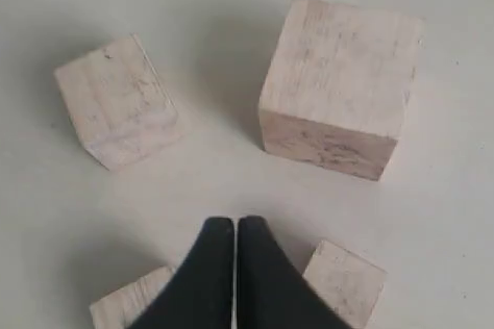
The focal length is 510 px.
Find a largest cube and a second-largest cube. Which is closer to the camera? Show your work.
Largest cube: pixel (343, 84), depth ≈ 27.7 cm
Second-largest cube: pixel (118, 101), depth ≈ 30.6 cm
Comparison: 27.7 < 30.6
Answer: largest cube
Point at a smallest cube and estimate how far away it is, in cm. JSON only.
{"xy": [348, 284], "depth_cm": 27.5}
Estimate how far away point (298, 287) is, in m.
0.085
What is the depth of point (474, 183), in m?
0.325
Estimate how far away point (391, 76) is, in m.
0.274
